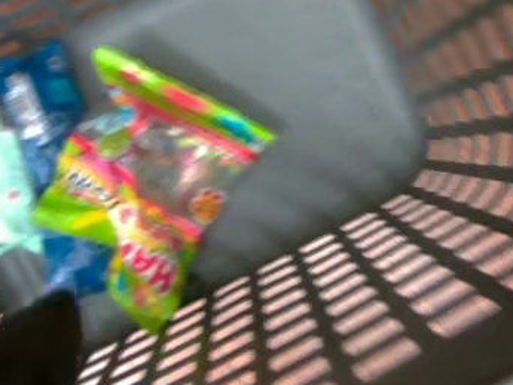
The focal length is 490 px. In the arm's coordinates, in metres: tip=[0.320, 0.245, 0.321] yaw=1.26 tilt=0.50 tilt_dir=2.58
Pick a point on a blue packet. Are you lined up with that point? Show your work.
Blue packet: pixel (37, 101)
Spot straight below the gripper: (264, 198)
Gap right in the picture ≈ -0.164 m
Gap up in the picture ≈ 0.072 m
Picture right, in the arm's axes = (cos(yaw), sin(yaw)) = (cos(1.26), sin(1.26)) = (0.306, 0.952)
Picture up, in the arm's axes = (-sin(yaw), cos(yaw)) = (-0.952, 0.306)
Move = gap right × picture right + gap up × picture up = -0.164 × (0.306, 0.952) + 0.072 × (-0.952, 0.306) = (-0.119, -0.134) m
Target = tip + move = (0.320, 0.245) + (-0.119, -0.134) = (0.201, 0.111) m
Length of the move = √((-0.119)² + (-0.134)²) = 0.179 m
Lined up (within 0.02 m)? 0.179 ≥ 0.02, so no
